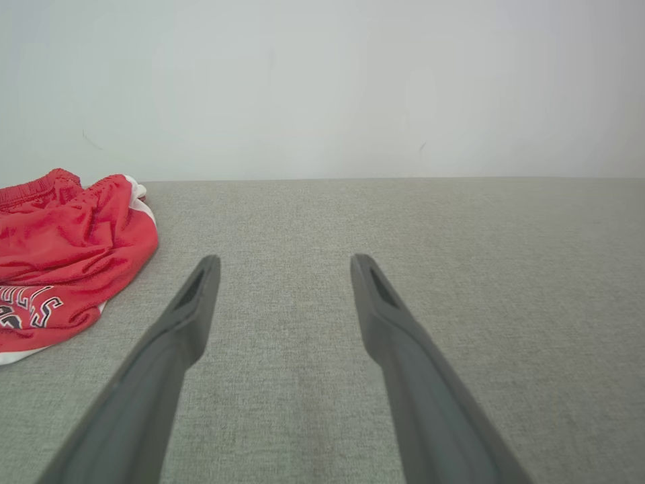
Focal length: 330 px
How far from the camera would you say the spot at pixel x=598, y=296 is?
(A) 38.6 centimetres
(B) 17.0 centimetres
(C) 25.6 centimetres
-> C
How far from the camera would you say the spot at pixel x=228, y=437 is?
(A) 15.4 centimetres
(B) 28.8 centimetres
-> A
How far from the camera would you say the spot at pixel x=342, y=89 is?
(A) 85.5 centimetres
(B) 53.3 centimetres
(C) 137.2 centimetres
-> B
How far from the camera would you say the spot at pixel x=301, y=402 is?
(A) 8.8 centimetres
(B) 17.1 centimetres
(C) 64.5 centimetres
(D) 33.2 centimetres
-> B
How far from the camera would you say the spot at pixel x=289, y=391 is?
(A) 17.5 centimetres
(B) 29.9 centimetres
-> A
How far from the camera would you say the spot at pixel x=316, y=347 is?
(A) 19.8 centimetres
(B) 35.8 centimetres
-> A
